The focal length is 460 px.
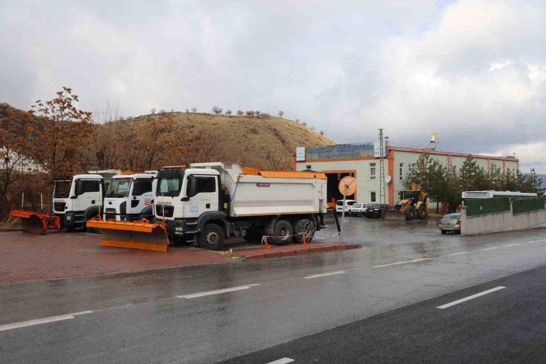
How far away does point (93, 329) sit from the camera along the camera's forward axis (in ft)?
21.4

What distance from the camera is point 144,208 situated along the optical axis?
1966 cm

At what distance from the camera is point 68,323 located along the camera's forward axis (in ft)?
22.3

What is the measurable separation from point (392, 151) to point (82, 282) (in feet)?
146

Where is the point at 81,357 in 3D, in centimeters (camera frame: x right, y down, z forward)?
(-222, 204, 532)

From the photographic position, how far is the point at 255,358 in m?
5.33

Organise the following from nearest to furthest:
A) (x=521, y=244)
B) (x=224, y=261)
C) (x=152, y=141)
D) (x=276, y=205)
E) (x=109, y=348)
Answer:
(x=109, y=348) → (x=224, y=261) → (x=276, y=205) → (x=521, y=244) → (x=152, y=141)

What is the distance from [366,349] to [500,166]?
2793 inches

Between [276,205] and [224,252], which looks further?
[276,205]

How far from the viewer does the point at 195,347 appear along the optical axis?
18.6 feet

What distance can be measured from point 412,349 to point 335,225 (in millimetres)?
27856

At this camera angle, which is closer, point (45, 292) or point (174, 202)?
point (45, 292)

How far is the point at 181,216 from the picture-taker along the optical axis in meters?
15.5

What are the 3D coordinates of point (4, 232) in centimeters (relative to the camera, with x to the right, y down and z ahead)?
(-1282, 242, 2192)

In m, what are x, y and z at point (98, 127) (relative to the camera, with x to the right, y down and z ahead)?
(-12.51, -3.94, 32.94)

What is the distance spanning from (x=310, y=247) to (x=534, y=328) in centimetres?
1082

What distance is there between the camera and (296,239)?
758 inches

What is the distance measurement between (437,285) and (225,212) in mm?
8497

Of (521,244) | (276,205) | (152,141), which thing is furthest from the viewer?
(152,141)

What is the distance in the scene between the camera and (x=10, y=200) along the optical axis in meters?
25.7

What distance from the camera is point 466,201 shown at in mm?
29047

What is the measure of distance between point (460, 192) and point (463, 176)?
4541mm

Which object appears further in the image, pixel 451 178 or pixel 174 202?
pixel 451 178
